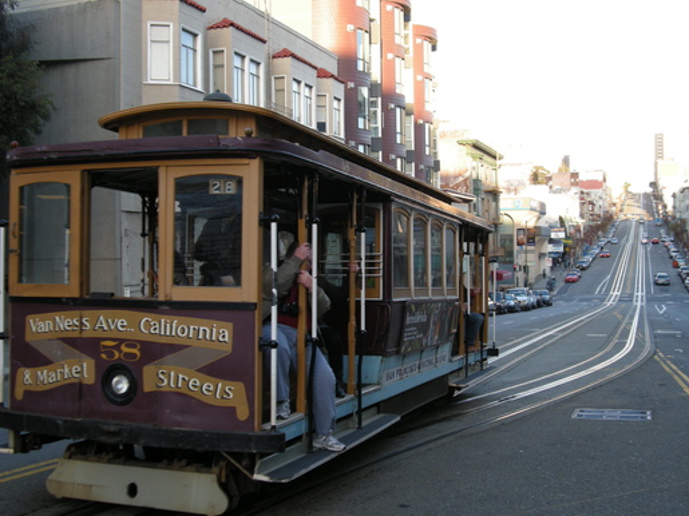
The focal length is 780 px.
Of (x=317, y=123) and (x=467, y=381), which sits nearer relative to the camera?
(x=467, y=381)

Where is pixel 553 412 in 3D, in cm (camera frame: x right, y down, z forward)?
(300, 222, 1117)

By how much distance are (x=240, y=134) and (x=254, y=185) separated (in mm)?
563

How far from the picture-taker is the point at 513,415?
1098 centimetres

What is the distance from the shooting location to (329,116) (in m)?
33.2

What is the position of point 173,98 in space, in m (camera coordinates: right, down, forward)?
(-5.08, -4.74, 23.26)

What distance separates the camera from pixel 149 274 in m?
7.51

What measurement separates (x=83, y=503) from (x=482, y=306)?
28.9 feet

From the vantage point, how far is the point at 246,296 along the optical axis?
5.60 metres

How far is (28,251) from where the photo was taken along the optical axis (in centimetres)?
631

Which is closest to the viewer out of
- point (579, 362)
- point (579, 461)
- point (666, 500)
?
point (666, 500)

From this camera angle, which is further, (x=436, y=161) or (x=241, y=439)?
(x=436, y=161)

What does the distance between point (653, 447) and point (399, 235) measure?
382cm

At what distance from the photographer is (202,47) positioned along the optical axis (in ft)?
82.2

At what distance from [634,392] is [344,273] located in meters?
7.30

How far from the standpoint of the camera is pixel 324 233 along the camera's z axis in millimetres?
8296

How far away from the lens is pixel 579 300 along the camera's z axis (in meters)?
73.0

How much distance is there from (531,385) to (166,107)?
32.6 feet

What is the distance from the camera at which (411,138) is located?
5031 centimetres

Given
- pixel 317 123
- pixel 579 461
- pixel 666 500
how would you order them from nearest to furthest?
pixel 666 500
pixel 579 461
pixel 317 123

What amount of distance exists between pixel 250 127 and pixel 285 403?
215 cm

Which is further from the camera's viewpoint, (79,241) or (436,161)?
(436,161)

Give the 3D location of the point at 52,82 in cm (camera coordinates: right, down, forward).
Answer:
(-885, -534, 2382)
